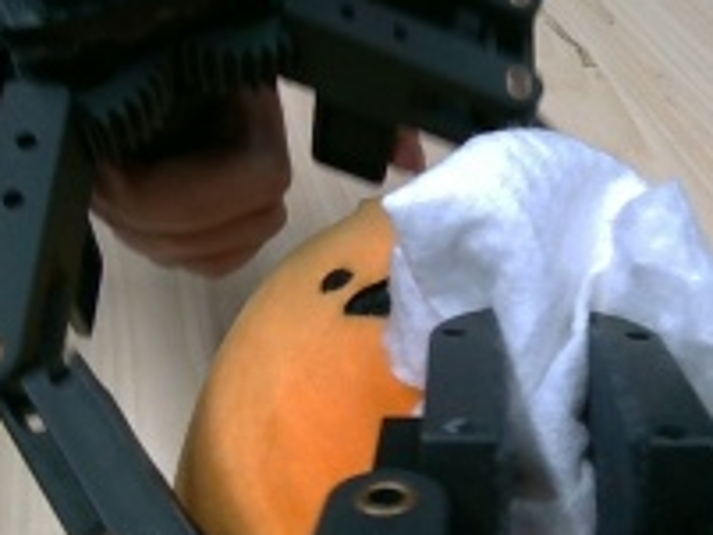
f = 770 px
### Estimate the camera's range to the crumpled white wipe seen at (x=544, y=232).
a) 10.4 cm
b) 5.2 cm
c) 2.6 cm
a)

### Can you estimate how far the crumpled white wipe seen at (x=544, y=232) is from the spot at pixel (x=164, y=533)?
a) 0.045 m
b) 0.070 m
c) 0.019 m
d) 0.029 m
b)

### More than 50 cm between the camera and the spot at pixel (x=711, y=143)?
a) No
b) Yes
a)

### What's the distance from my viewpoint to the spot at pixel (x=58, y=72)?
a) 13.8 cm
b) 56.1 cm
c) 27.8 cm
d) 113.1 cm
a)

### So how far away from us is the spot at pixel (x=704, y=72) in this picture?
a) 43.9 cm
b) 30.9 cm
b)

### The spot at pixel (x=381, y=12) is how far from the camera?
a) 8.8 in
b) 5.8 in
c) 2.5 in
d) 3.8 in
b)

